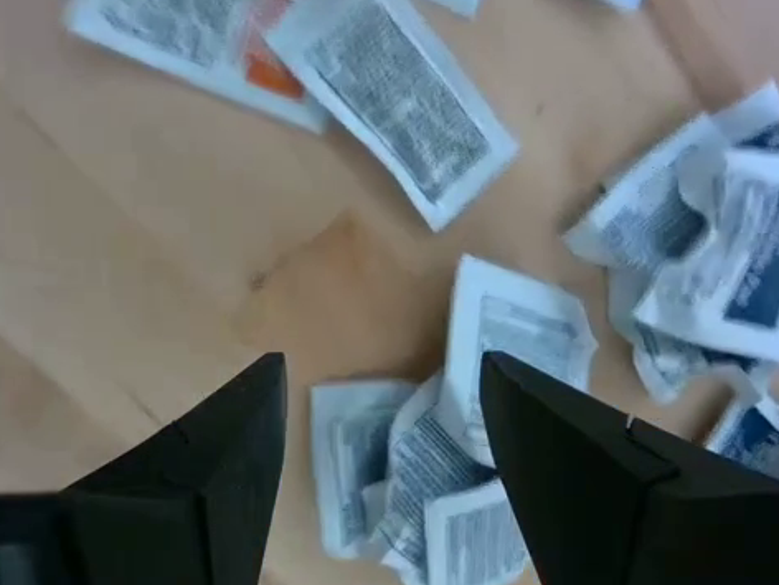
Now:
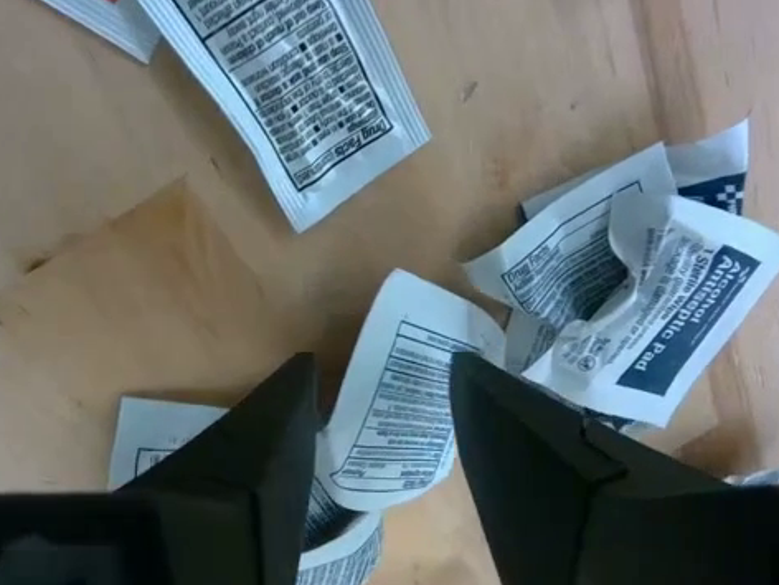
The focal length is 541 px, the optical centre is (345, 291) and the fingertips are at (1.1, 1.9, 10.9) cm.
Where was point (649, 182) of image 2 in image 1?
[703, 143]
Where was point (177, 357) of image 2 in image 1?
[358, 344]
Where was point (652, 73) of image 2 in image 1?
[684, 67]
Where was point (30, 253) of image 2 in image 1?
[253, 272]
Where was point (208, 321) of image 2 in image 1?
[378, 313]
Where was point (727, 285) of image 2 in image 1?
out of view
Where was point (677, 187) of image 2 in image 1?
[729, 143]
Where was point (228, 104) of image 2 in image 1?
[377, 151]
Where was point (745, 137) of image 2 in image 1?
[777, 94]
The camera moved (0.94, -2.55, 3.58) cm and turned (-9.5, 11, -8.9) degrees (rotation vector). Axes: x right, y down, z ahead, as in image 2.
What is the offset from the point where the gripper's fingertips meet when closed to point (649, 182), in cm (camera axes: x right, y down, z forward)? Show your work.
Same point in image 1: (703, 143)
Lens distortion: small
Without the rotation = (703, 143) rotated by (9.5, -11, 8.9) degrees = (606, 111)
Disparity in y = 111 - 182 = -71 px
Pixels from centre = 111 - 291 = -180 px
Depth = (focal length * move down - pixels from centre * move ahead) / disparity = (541 * (-2.55) - (-180) * 3.58) / (-71) = (-1379.55 - (-644.4)) / (-71) = -735.15 / (-71) = 10.4 cm
Right of the camera = (x - centre x) * depth / focal length = (649 - 345) * 10.4 / 541 = 5.8 cm
Down from the camera = (y - centre y) * depth / focal length = (182 - 291) * 10.4 / 541 = -2.1 cm
Offset = (right, down, depth) - fingertips = (5.8, -2.1, 10.4) - (1.1, 1.9, 10.9) = (4.7, -4.0, -0.5) cm
Would closing now pinch that exact spot? no
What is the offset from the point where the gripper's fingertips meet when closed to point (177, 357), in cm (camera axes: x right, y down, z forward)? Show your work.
Same point in image 1: (358, 344)
Lens distortion: small
Without the rotation = (358, 344) rotated by (9.5, -11, 8.9) degrees = (252, 247)
Disparity in y = 247 - 357 = -110 px
Pixels from centre = 247 - 291 = -44 px
Depth = (focal length * move down - pixels from centre * move ahead) / disparity = (541 * (-2.55) - (-44) * 3.58) / (-110) = (-1379.55 - (-157.52)) / (-110) = -1222.03 / (-110) = 11.1 cm
Right of the camera = (x - centre x) * depth / focal length = (177 - 345) * 11.1 / 541 = -3.4 cm
Down from the camera = (y - centre y) * depth / focal length = (357 - 291) * 11.1 / 541 = 1.4 cm
Offset = (right, down, depth) - fingertips = (-3.4, 1.4, 11.1) - (1.1, 1.9, 10.9) = (-4.5, -0.5, 0.2) cm
Would closing now pinch that exact spot? maybe
